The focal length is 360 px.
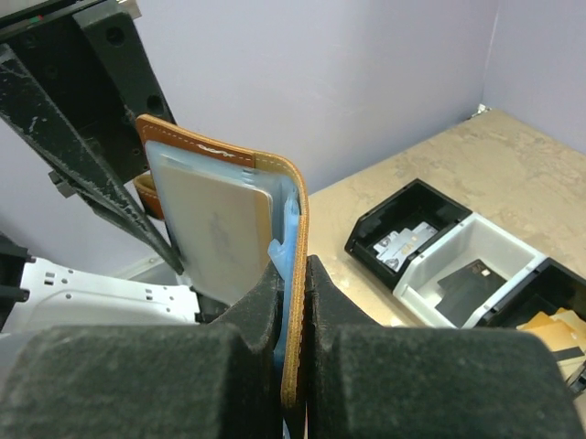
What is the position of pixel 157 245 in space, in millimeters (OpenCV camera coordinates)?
(-72, 11, 183)

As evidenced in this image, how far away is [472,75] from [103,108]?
0.873 metres

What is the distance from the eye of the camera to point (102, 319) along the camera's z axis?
38.8cm

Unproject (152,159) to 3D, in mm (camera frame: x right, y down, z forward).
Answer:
(-62, -27, 151)

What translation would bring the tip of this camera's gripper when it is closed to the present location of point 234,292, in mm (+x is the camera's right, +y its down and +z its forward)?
(-33, 21, 43)

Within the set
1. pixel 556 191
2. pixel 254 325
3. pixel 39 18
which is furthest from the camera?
pixel 556 191

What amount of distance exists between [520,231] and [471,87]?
41.2 cm

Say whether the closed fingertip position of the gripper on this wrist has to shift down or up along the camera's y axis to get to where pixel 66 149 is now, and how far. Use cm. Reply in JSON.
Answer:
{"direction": "up", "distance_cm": 4.9}

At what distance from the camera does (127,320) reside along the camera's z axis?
40.7 cm

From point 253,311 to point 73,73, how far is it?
0.495ft

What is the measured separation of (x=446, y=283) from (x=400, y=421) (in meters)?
0.594

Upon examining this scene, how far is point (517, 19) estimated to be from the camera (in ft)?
2.362

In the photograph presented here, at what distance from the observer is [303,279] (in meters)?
0.104

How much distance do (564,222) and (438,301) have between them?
27.9 cm

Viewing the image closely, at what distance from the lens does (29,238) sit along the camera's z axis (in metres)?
0.622

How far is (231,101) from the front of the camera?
626 millimetres

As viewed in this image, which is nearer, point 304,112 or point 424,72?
point 304,112

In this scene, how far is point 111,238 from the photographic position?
27.22 inches

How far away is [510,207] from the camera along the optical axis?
66.3 cm

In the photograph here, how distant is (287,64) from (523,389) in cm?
66.9

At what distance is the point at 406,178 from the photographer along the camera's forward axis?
76.6 cm

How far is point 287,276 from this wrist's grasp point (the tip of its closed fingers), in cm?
3.7

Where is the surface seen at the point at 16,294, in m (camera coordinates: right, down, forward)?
(-0.259, 0.064, 0.324)

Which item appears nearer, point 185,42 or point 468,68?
point 185,42

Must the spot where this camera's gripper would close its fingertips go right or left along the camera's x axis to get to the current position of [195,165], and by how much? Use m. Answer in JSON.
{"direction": "left", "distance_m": 0.040}

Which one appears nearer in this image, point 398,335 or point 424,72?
point 398,335

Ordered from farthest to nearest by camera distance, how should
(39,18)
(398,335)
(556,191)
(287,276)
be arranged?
(556,191) → (39,18) → (287,276) → (398,335)
